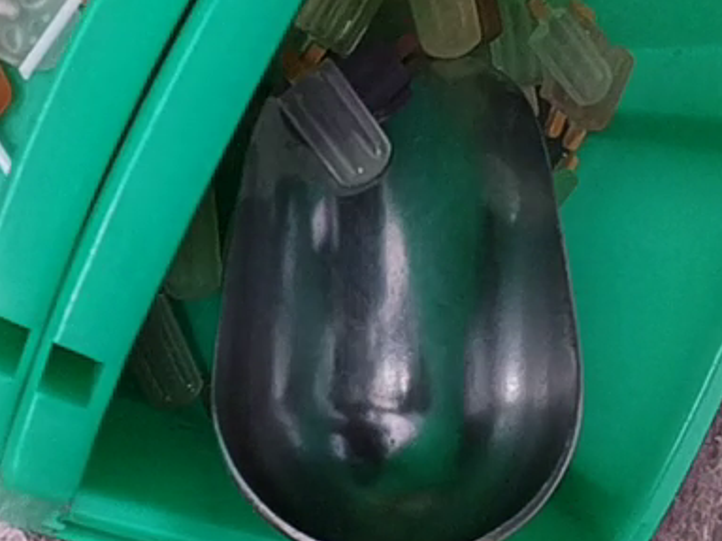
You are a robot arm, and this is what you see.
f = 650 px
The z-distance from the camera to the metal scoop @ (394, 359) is 9.7 centimeters.
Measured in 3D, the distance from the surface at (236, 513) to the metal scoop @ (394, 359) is 5.1 centimeters.
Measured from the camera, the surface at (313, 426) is 9.4 centimeters away.
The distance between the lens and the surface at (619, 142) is 16.1 centimeters.
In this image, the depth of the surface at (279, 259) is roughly 10.5 centimeters.
